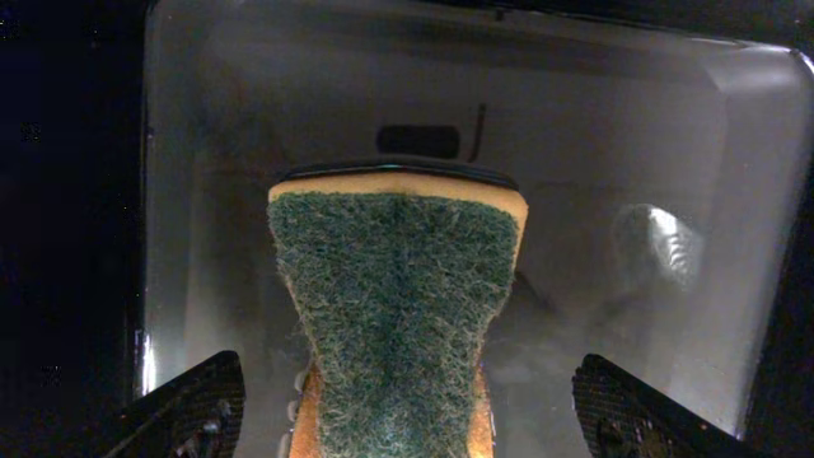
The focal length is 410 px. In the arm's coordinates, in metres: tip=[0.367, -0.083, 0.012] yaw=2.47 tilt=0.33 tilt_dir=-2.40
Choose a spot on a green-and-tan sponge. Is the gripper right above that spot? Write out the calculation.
Green-and-tan sponge: pixel (397, 260)
Spot straight below the gripper: (406, 375)
Offset right in the picture: about -0.002 m
Offset up in the picture: about 0.029 m
Picture right, in the arm's axes = (cos(yaw), sin(yaw)) = (cos(2.47), sin(2.47)) = (-0.783, 0.622)
Picture up, in the arm's axes = (-sin(yaw), cos(yaw)) = (-0.622, -0.783)
Move = offset right * picture right + offset up * picture up = -0.002 * (-0.783, 0.622) + 0.029 * (-0.622, -0.783) = (-0.016, -0.024) m
Target = tip + move = (0.367, -0.083) + (-0.016, -0.024) = (0.351, -0.107) m
Distance to move = sqrt((-0.016)^2 + (-0.024)^2) = 0.029 m
Lined up (within 0.02 m)? 0.029 >= 0.02, so no
